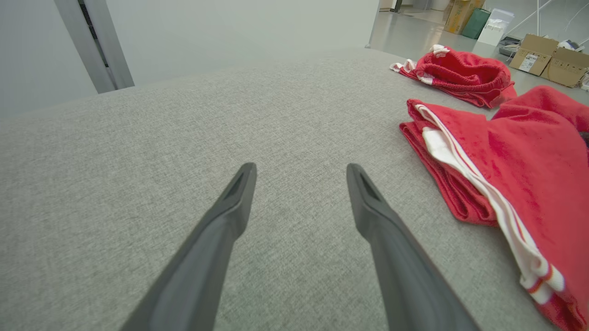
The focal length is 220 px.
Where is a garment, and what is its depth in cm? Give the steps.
Pixel: (471, 76)
Opposite edges: (448, 93), (465, 52)
Apparent span = √((465 − 448)² + (93 − 52)²) = 44 px
Physical span ≈ 6.1 cm
Distance from the camera = focal length × physical span / apparent span = 220 × 6.1 / 44 = 30.5 cm
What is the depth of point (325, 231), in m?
0.138
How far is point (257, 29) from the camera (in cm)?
64.1
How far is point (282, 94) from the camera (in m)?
0.265
